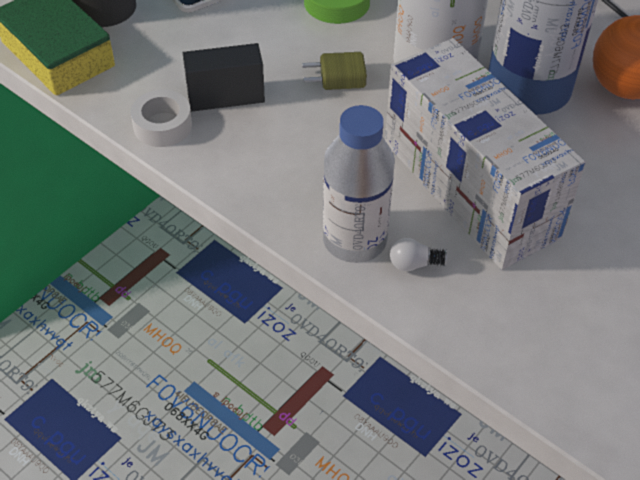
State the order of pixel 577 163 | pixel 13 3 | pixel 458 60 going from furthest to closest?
1. pixel 13 3
2. pixel 458 60
3. pixel 577 163

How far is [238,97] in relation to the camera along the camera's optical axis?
86.7cm

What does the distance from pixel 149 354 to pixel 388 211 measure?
108.9 cm

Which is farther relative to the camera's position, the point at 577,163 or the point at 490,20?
the point at 490,20

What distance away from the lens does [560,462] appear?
682mm

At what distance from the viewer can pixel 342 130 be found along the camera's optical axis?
2.244 feet

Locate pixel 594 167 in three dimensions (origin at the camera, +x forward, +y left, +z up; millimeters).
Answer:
(834, -227, 60)

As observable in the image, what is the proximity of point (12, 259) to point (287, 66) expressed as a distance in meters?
0.976

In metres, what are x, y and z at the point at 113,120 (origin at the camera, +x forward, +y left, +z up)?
(0.863, 0.177, 0.102)

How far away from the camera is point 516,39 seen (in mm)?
821

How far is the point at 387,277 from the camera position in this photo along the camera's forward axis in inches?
30.00

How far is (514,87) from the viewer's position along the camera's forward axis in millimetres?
856

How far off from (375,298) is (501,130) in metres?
0.154

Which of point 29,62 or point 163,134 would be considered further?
point 29,62

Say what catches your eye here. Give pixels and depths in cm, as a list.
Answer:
- bulb [415,255]: 74.8 cm
- box [481,152]: 72.2 cm

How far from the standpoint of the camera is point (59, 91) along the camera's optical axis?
0.877 meters

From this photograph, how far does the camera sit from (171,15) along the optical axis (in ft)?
3.120

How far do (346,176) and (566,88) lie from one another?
0.263 meters
